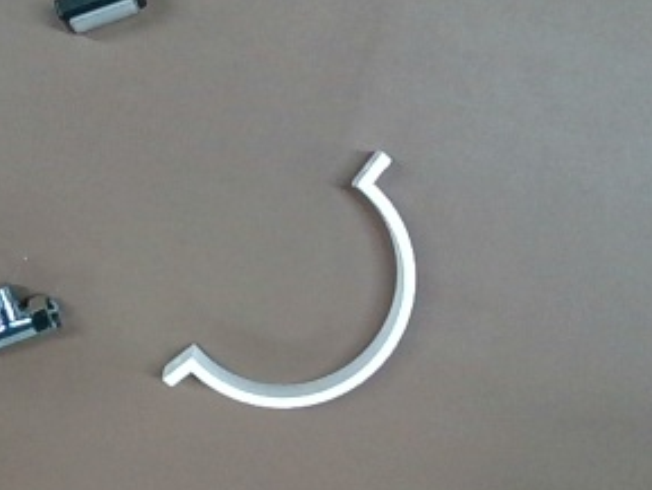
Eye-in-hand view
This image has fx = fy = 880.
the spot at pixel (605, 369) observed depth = 0.596 metres
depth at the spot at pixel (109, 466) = 0.562 metres
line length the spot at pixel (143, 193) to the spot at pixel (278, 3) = 0.141 metres
